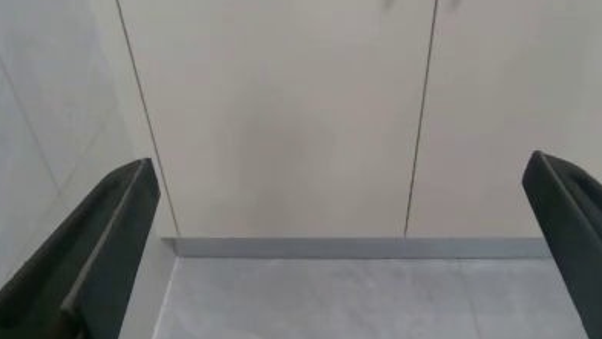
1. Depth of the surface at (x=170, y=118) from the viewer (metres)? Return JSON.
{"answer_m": 0.729}
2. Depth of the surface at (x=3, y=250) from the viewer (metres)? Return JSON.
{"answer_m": 0.469}
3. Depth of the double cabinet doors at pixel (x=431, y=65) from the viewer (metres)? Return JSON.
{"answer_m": 0.667}
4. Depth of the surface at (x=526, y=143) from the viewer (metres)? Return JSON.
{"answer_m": 0.740}
